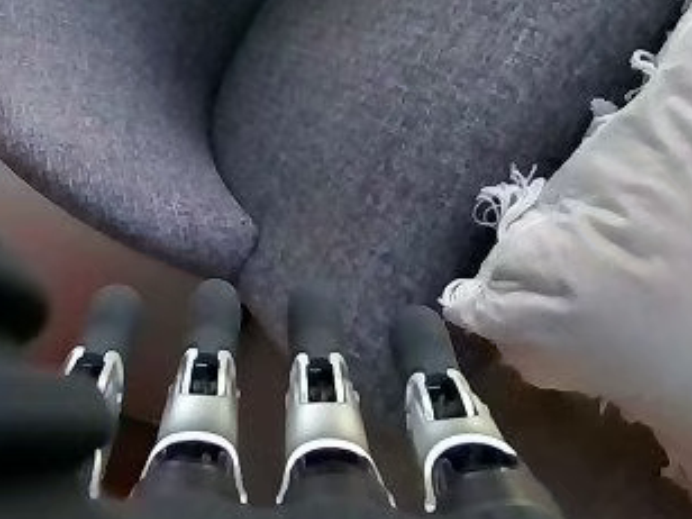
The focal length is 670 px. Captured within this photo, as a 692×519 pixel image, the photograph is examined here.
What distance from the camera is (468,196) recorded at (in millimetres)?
495

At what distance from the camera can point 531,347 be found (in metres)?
0.46

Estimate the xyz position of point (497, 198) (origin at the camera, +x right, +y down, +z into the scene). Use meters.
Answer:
(0.104, -0.043, 0.494)

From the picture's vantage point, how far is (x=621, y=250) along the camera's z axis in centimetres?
43.8

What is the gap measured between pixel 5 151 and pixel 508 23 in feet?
1.49

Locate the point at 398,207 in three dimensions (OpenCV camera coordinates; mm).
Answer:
(38, -39, 513)

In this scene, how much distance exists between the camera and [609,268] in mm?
439

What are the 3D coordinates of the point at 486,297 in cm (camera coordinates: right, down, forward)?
(9.0, 2.5, 46.7)

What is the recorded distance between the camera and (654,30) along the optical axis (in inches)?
19.90

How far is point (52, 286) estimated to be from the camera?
108.1 cm

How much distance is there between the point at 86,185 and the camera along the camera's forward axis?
573mm

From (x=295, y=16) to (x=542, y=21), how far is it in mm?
356

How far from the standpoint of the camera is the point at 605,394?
1.578ft

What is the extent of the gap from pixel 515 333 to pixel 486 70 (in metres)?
0.19

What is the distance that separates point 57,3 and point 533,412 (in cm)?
69.8

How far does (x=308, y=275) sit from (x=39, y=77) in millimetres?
369

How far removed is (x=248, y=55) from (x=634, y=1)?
47.2 cm

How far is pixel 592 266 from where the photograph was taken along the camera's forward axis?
441 mm
